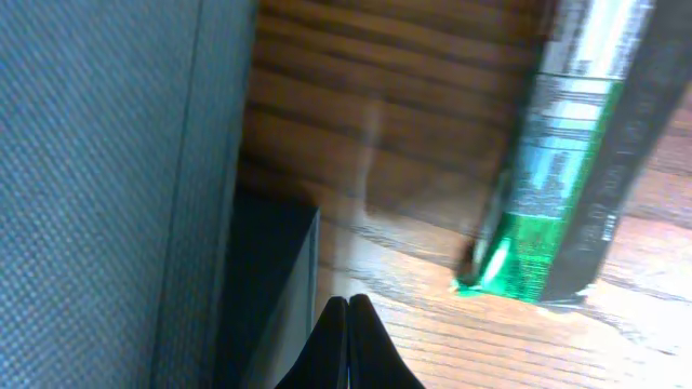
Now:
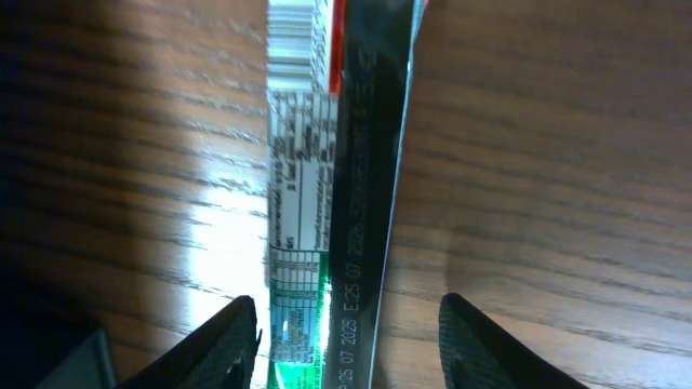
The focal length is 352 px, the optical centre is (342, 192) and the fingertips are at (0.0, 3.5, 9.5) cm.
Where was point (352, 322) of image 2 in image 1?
[622, 169]
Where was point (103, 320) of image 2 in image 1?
[315, 197]
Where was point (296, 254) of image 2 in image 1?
[585, 82]
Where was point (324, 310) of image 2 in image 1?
[593, 154]
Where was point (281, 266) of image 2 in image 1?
[561, 98]
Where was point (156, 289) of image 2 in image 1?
[364, 157]
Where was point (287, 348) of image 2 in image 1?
[536, 199]
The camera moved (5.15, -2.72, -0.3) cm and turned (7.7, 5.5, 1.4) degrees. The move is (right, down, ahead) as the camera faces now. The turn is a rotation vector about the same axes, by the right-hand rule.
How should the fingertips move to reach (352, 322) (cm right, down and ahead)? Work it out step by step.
In image 1: (622, 169)
Lens distortion: small
With the camera's turn undone = (622, 169) rotated by (-7.7, -5.5, -1.4) degrees = (570, 210)
Shift in x = 570 − 352 = 218 px
Pixels from centre = 570 − 342 = 228 px
Depth = (focal length × move right − pixels from centre × move ahead) / shift = (352 × 5.15 − 228 × (-0.3)) / 218 = (1812.8 − (-68.4)) / 218 = 1881.2 / 218 = 8.6 cm
Right of the camera = (x − centre x) × depth / focal length = (352 − 342) × 8.6 / 352 = 0.2 cm
Down from the camera = (y − centre y) × depth / focal length = (322 − 192) × 8.6 / 352 = 3.2 cm
Offset = (right, down, depth) − fingertips = (0.2, 3.2, 8.6) − (0.0, 3.5, 9.5) = (0.2, -0.3, -0.9) cm
Between the fingers? yes
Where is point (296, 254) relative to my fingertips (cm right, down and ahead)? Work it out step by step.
In image 1: (585, 82)
Lens distortion: small
With the camera's turn undone = (585, 82) rotated by (-7.7, -5.5, -1.4) degrees = (530, 132)
Shift in x = 530 − 296 = 234 px
Pixels from centre = 530 − 342 = 188 px
Depth = (focal length × move right − pixels from centre × move ahead) / shift = (352 × 5.15 − 188 × (-0.3)) / 234 = (1812.8 − (-56.4)) / 234 = 1869.2 / 234 = 8.0 cm
Right of the camera = (x − centre x) × depth / focal length = (296 − 342) × 8.0 / 352 = -1.0 cm
Down from the camera = (y − centre y) × depth / focal length = (254 − 192) × 8.0 / 352 = 1.4 cm
Offset = (right, down, depth) − fingertips = (-1.0, 1.4, 8.0) − (0.0, 3.5, 9.5) = (-1.0, -2.1, -1.5) cm
Between the fingers? no
